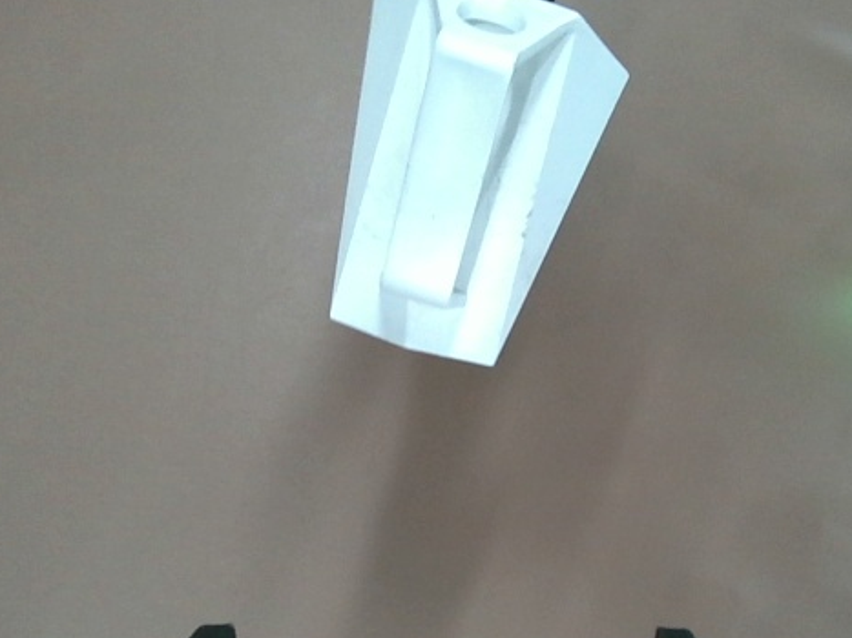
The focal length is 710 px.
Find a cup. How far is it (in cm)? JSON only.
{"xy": [475, 163], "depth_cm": 23.7}
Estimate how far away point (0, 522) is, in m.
0.525
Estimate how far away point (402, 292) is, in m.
0.254
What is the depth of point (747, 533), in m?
0.648
